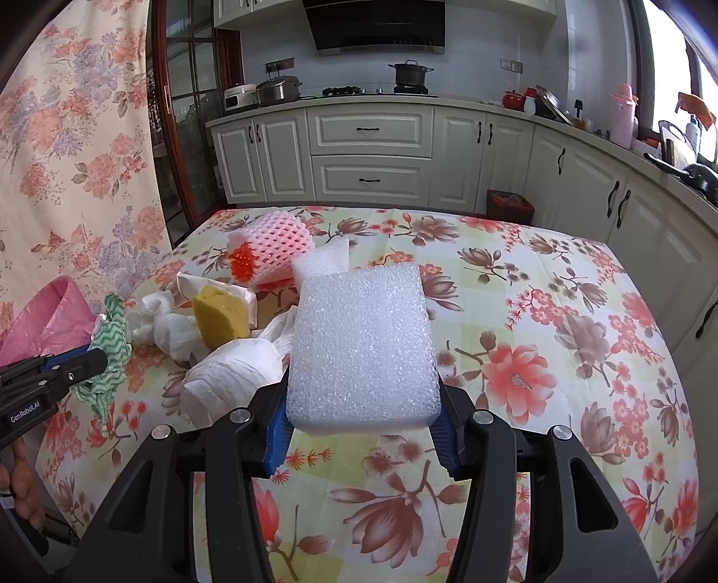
Input: How wide is the white foam block at <362, 371> where the fingers would close on it? Tell me briefly.
Output: Best guess: 5.2 centimeters.
Input: Which is nearer to the camera, would you say: the yellow sponge or the white foam block at <362, 371>? Tell me briefly.
Output: The white foam block is closer to the camera.
